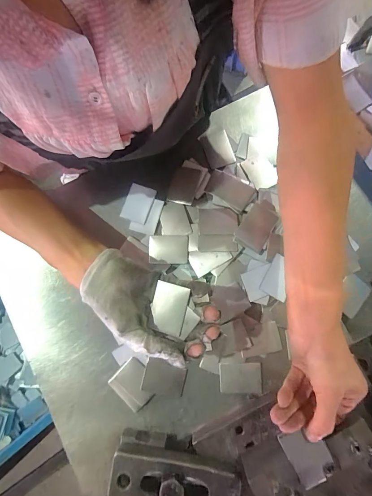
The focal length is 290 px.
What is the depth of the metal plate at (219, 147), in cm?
39.0
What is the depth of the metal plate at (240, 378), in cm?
34.3
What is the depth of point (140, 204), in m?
0.379
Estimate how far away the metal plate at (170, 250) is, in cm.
36.4
